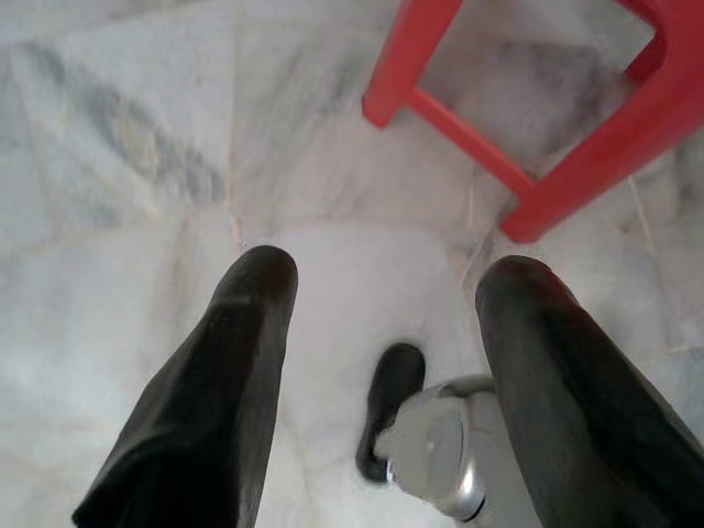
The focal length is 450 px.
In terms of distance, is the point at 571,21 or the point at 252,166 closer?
the point at 252,166

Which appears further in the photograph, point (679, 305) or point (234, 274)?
point (679, 305)

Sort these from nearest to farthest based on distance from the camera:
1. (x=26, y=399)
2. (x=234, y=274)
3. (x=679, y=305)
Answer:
(x=234, y=274)
(x=26, y=399)
(x=679, y=305)

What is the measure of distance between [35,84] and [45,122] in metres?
0.064

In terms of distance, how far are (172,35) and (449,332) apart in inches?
24.79

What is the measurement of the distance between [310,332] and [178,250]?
23.0 cm

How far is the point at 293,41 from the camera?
0.703 metres

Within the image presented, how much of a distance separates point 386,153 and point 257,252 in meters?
0.612

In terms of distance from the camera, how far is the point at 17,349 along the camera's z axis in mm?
634

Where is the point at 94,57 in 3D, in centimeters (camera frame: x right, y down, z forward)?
(-40.6, -32.0, 68.9)

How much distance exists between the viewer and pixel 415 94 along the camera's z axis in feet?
1.848

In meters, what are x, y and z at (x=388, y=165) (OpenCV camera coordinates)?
(0.051, -0.149, 0.684)

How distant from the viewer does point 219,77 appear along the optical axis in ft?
2.267

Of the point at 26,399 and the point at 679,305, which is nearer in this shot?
the point at 26,399

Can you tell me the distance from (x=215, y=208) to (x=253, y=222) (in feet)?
0.203

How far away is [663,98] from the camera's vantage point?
1.144 feet

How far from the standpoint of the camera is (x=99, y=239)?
2.150 ft

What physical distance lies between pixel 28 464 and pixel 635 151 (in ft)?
2.742

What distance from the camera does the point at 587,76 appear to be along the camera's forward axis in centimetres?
73.2

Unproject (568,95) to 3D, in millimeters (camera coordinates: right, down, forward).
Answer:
(346, -273, 721)

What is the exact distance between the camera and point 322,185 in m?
0.676

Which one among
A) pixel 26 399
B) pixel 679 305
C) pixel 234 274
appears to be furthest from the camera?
pixel 679 305

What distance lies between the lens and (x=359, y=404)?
64.3cm
